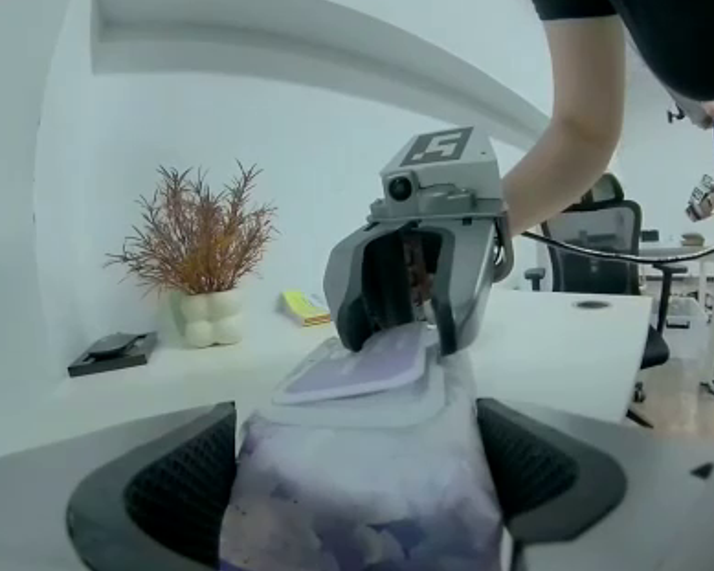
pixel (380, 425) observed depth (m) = 0.083
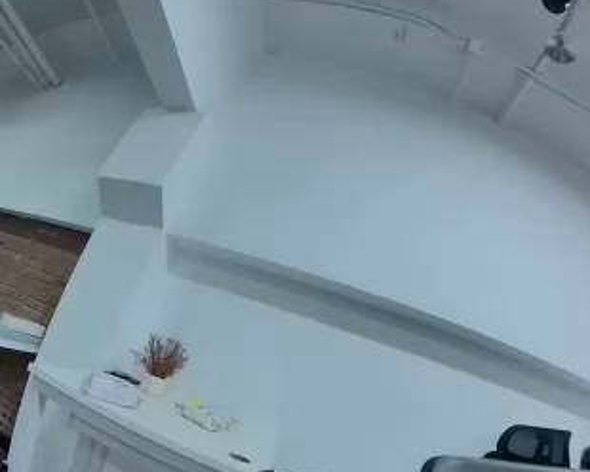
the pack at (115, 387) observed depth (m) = 0.639
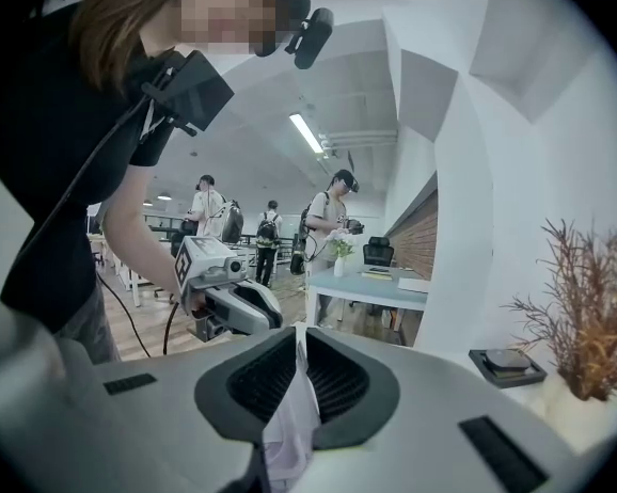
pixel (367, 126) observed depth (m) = 2.359
